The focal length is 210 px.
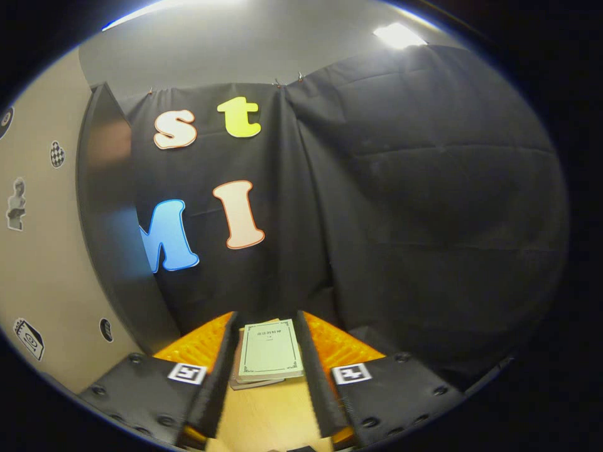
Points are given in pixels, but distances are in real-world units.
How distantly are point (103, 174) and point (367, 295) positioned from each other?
3.284 feet

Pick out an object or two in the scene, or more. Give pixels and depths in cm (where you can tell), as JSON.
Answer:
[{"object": "wooden counter", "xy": [262, 418]}, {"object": "pale booklet", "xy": [269, 351], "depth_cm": 44.8}]

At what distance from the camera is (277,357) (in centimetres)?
42.0

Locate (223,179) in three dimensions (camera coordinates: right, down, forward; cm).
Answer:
(-32.6, -23.0, 78.2)

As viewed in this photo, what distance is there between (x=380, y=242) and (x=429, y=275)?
9.60 inches

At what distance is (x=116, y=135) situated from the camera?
280 mm

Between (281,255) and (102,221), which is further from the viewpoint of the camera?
(281,255)

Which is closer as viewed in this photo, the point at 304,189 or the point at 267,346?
the point at 267,346

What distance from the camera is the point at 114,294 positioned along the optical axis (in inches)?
8.02

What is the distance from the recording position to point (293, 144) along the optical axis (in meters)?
0.907

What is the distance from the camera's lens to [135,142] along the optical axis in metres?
0.558

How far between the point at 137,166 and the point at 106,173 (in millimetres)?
452

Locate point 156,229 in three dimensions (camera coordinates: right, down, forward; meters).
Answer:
(-0.549, 0.012, 0.616)

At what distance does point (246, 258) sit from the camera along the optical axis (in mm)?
827

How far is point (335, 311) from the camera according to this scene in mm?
977

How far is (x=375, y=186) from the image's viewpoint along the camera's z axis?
708 mm

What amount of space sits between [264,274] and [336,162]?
0.651 metres

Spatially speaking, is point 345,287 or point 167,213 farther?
point 345,287
